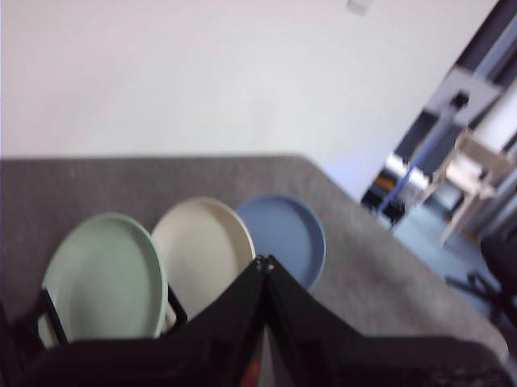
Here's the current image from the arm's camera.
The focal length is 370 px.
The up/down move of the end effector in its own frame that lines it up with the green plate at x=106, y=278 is 18.7 centimeters down.
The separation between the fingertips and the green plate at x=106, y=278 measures 38.7 centimeters.
